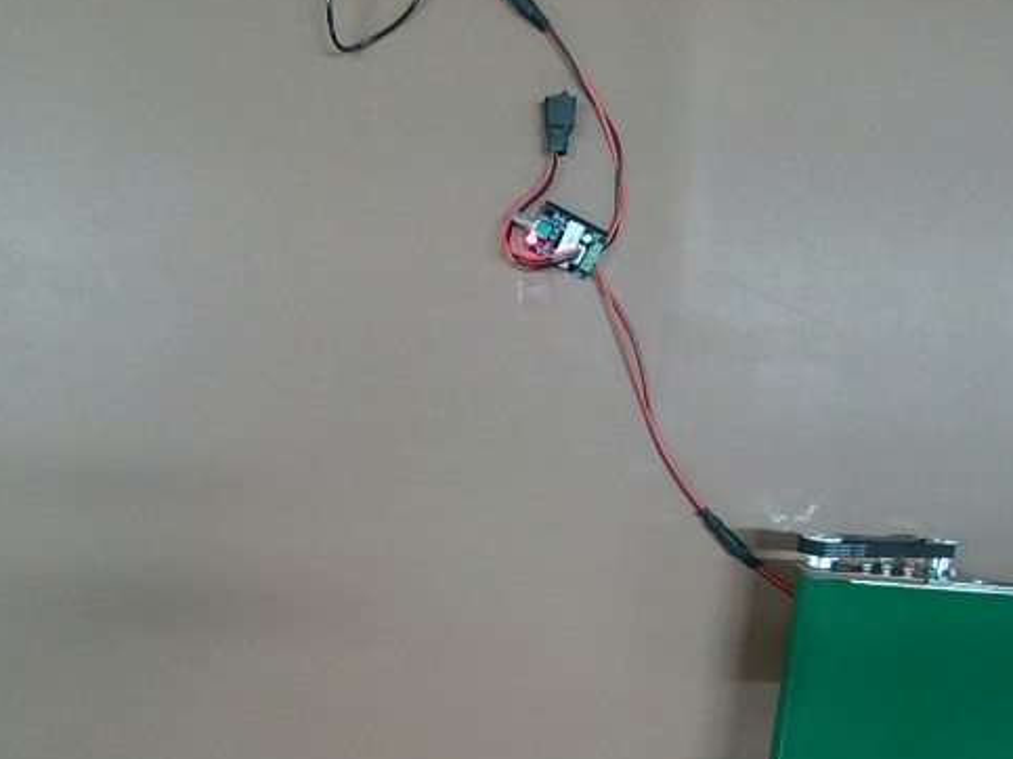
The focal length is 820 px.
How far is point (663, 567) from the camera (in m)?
0.603
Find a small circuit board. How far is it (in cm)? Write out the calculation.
Location: (556, 231)
Endpoints: (532, 222), (596, 257)
Apparent size = √((596 − 532)² + (257 − 222)²) = 73 px
True size ≈ 5.0 cm
Depth = focal length × true size ÷ apparent size = 820 × 5.0 ÷ 73 = 56.2 cm
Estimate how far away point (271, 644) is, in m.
0.605
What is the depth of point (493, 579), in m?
0.602
